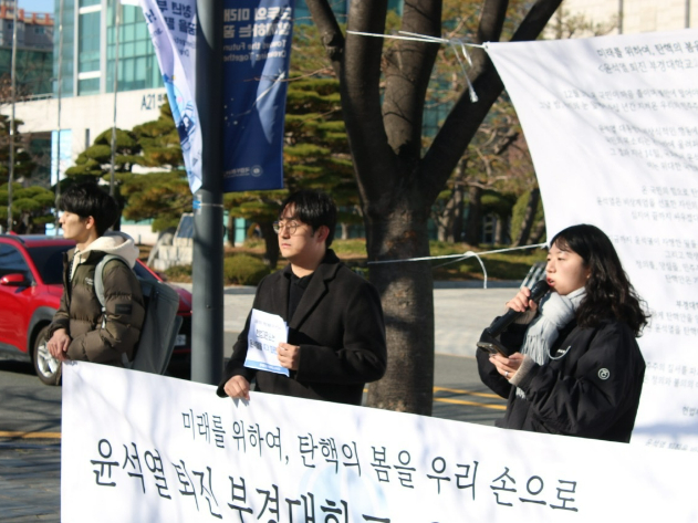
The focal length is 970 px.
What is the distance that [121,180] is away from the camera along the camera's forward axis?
121 ft

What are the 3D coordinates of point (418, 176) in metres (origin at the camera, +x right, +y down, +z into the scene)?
(0.42, -0.52, 5.89)

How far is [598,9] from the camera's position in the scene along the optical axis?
45275mm

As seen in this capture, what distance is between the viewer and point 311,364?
358cm

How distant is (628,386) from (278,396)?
4.25 ft

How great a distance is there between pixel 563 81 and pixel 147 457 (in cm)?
240

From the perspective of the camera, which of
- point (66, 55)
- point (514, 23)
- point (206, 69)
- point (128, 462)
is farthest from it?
point (66, 55)

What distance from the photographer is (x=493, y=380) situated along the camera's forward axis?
11.6 feet

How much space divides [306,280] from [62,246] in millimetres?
7942

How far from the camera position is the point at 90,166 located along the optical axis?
128 feet

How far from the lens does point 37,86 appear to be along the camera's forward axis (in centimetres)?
6507

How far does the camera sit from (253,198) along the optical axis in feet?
94.1

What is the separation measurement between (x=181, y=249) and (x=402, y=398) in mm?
26808

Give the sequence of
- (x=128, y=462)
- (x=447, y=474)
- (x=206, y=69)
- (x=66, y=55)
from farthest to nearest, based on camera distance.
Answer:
1. (x=66, y=55)
2. (x=206, y=69)
3. (x=128, y=462)
4. (x=447, y=474)

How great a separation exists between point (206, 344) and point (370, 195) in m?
1.31

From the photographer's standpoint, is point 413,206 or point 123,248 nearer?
point 123,248

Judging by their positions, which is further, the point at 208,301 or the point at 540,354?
the point at 208,301

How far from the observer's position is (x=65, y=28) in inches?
2294

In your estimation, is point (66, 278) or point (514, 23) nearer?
point (66, 278)

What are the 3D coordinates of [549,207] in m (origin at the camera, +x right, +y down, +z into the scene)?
(0.87, -0.23, 4.21)

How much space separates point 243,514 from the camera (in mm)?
3821

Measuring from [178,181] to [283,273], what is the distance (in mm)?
25781

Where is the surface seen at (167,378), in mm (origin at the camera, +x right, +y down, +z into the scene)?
(-781, 505, 4188)
